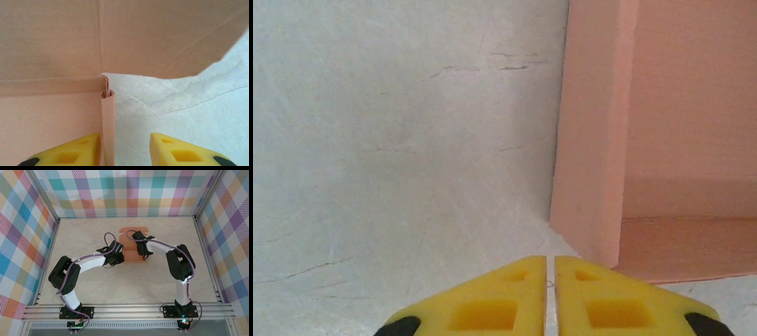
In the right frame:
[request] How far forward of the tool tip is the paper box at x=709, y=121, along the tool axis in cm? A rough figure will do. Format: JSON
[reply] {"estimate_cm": 8}
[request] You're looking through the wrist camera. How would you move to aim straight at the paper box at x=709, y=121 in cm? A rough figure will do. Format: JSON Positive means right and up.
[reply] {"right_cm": 7, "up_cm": 1}
